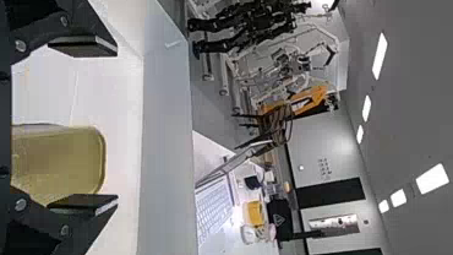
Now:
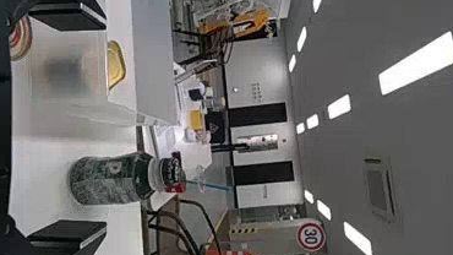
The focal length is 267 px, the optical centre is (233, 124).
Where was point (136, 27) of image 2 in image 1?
[150, 111]
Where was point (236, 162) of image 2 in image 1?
[312, 250]
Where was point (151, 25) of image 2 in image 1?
[167, 106]
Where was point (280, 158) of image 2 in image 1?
[366, 245]
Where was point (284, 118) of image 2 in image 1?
[361, 195]
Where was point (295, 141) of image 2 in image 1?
[380, 222]
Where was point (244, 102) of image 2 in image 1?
[312, 180]
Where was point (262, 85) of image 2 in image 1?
[330, 160]
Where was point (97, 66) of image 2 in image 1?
out of view
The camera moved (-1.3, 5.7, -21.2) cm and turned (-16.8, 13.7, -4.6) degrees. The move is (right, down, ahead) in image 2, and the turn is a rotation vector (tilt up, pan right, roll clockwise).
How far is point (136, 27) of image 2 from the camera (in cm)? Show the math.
In image 1: (150, 111)
Lens distortion: small
Corrected for the turn = (150, 111) rotated by (16.8, -13.7, 4.6) degrees = (69, 11)
Disparity in x = 69 - 136 = -67 px
Pixels from centre = 69 - 233 = -164 px
Depth = (focal length * move right - pixels from centre * move ahead) / disparity = (267 * (-1.3) - (-164) * (-21.2)) / (-67) = (-347.1 - 3476.8) / (-67) = -3823.9 / (-67) = 57.1 cm
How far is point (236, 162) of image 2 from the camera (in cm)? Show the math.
In image 1: (312, 250)
Lens distortion: small
Corrected for the turn = (312, 250) rotated by (16.8, -13.7, 4.6) degrees = (236, 164)
Disparity in y = 164 - 162 = 2 px, too small to triangulate
Estimated depth ~ 826.2 cm
